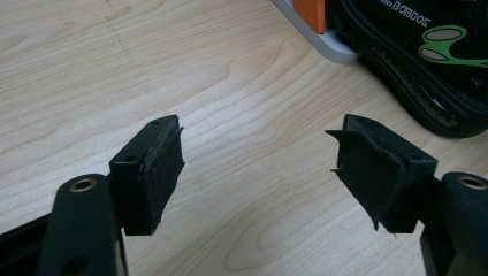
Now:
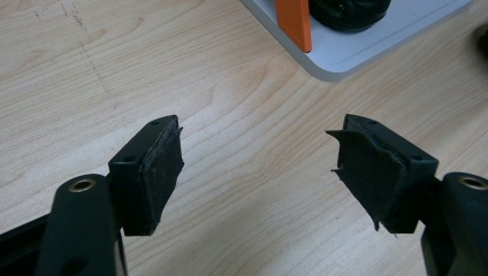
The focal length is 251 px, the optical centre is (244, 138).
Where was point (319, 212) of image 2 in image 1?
[326, 179]
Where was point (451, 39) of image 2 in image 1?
hidden
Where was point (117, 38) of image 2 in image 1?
[142, 15]
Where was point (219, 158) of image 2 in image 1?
[234, 126]
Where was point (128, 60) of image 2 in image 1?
[151, 35]
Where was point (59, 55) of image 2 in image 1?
[88, 28]
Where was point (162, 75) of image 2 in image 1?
[183, 49]
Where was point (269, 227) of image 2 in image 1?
[279, 189]
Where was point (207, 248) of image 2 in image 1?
[221, 205]
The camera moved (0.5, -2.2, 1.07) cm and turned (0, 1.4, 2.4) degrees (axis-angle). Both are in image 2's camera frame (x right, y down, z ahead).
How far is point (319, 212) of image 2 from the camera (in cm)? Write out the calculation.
Same point in image 1: (326, 179)
Lens distortion: small
With the camera's turn undone = (326, 179) rotated by (0, -1.4, -2.4) degrees = (321, 175)
Disparity in y = 175 - 212 = -37 px
Pixels from centre = 175 - 138 = 37 px
Depth = (focal length × move down - pixels from centre × move ahead) / disparity = (251 × (-2.2) - 37 × 1.07) / (-37) = (-552.2 - 39.59) / (-37) = -591.79 / (-37) = 16.0 cm
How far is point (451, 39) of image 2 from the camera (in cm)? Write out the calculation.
Same point in image 1: hidden, so can't triangulate
Depth by eye ≈ 25.4 cm
